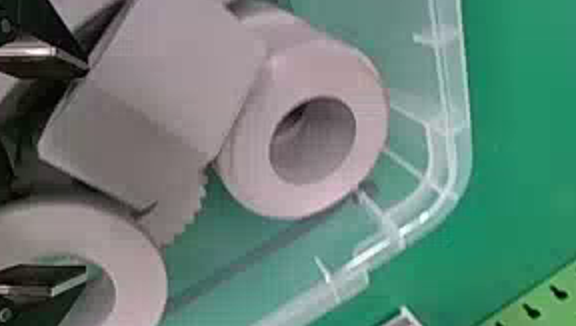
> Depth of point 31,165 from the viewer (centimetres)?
20.9 centimetres
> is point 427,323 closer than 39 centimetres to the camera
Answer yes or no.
no
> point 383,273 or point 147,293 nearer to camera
point 147,293
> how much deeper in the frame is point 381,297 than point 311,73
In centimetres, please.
30.1 centimetres
